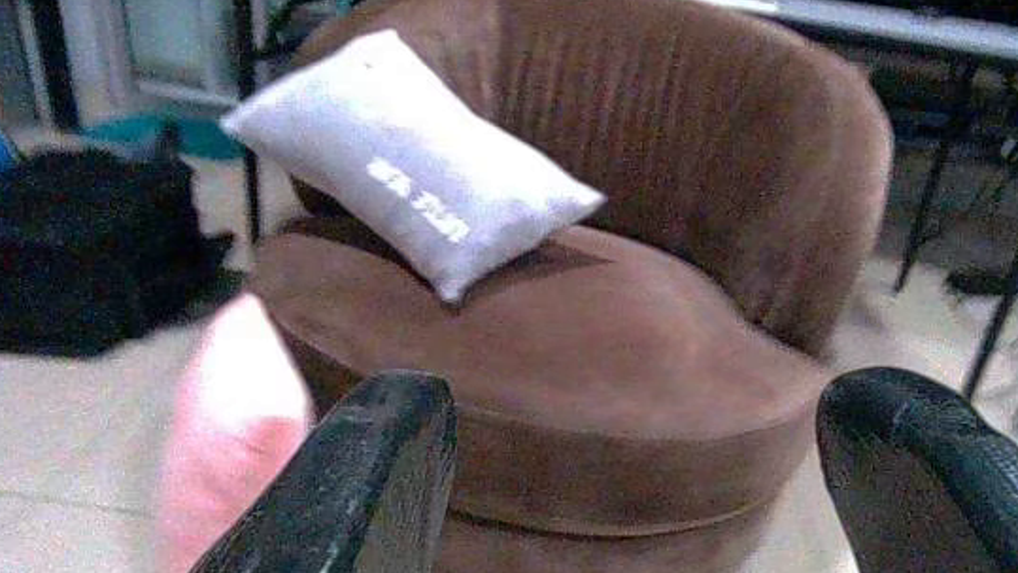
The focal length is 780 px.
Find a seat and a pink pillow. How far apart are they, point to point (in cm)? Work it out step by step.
Seat: at (635, 371), depth ≈ 83.9 cm
Pink pillow: at (244, 418), depth ≈ 73.3 cm
Difference across the image ≈ 38.0 cm
Depth difference = 83.9 - 73.3 = 10.6 cm
Total distance = √(difference across the image² + depth difference²) = √(38.0² + 10.6²) = 39.5 cm
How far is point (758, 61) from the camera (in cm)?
110.6
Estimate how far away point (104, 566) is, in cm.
97.1
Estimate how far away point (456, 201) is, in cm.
86.8
